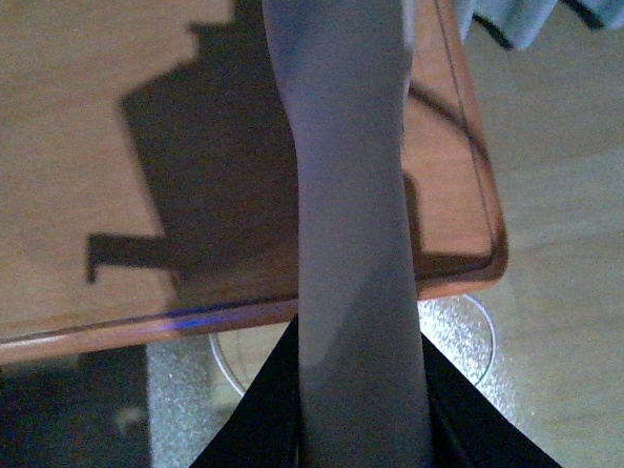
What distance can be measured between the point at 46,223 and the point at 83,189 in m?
0.023

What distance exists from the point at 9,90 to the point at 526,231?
648mm

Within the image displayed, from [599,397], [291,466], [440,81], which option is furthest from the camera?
[599,397]

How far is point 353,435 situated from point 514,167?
687 mm

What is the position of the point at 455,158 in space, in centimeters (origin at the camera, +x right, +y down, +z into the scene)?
(5.7, -3.0, 16.5)

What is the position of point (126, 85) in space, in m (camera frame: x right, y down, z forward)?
(-0.084, -0.067, 0.189)

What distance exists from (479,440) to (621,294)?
2.240 ft

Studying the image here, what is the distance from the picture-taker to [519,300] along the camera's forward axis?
24.23 inches

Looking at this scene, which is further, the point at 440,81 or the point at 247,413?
the point at 440,81

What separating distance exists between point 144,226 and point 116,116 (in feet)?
0.175

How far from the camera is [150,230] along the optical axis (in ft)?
0.587

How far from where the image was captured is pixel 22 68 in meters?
0.199

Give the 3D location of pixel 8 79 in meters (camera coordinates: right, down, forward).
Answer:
(-0.145, -0.074, 0.199)

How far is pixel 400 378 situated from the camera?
73 millimetres

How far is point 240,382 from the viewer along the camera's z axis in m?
0.655

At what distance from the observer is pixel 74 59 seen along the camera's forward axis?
195 mm

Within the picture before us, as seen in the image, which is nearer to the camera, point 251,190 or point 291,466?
point 291,466

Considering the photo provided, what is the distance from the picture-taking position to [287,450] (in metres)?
0.063

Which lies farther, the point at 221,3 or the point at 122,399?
the point at 122,399

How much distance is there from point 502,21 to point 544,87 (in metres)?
0.128

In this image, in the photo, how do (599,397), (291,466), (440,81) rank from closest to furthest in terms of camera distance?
(291,466), (440,81), (599,397)

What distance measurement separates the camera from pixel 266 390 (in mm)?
72

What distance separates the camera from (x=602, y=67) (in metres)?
0.666
